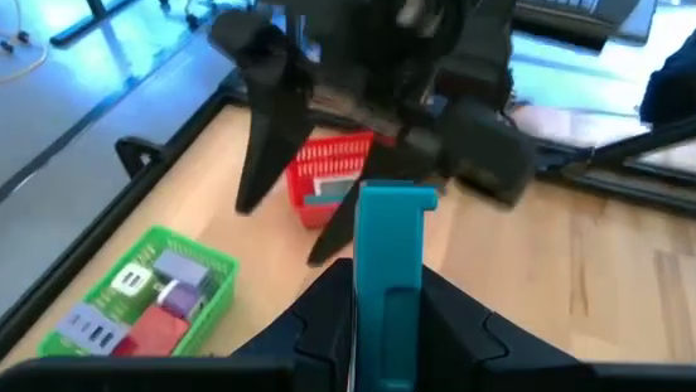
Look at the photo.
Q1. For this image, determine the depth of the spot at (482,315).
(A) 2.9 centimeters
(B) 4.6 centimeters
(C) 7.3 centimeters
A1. C

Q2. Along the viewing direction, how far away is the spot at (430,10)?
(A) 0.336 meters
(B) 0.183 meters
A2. B

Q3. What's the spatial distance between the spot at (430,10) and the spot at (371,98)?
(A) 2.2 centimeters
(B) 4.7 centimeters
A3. B

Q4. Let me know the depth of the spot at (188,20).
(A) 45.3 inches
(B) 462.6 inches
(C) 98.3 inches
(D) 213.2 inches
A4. C

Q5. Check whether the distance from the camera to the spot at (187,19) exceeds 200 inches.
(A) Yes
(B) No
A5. B

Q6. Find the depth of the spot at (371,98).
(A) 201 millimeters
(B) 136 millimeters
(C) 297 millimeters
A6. A

